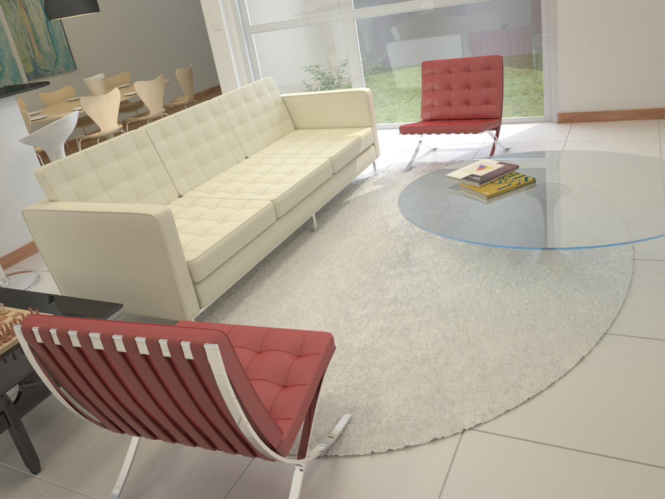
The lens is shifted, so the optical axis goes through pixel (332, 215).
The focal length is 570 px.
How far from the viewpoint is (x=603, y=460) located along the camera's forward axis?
1.87 m

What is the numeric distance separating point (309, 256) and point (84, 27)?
22.2 ft

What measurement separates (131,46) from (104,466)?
8.36 metres

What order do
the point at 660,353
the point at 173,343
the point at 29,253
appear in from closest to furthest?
the point at 173,343 → the point at 660,353 → the point at 29,253

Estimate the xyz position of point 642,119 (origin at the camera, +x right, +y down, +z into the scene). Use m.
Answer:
(2.76, -0.85, 5.11)

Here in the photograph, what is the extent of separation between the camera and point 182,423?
172 cm

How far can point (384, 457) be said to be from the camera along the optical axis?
2031 mm

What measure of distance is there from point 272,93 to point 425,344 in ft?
9.61

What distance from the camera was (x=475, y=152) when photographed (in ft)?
16.6

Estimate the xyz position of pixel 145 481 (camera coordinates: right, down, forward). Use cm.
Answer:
(-69, 98, 211)

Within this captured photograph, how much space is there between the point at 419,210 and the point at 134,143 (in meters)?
1.82

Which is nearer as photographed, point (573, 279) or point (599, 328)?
point (599, 328)

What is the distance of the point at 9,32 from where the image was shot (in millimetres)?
7507

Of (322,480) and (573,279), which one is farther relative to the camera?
(573,279)

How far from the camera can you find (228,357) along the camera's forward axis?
1455 mm

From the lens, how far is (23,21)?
301 inches

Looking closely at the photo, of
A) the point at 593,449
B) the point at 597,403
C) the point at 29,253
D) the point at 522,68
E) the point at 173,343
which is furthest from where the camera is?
the point at 522,68

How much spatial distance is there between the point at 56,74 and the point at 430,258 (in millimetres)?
6930

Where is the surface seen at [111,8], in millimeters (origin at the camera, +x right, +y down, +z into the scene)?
(-3441, -3215, 8945)

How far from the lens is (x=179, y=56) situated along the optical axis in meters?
10.3

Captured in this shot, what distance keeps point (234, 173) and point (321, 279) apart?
3.89ft

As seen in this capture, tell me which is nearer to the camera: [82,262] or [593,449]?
[593,449]

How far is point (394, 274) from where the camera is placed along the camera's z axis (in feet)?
10.6
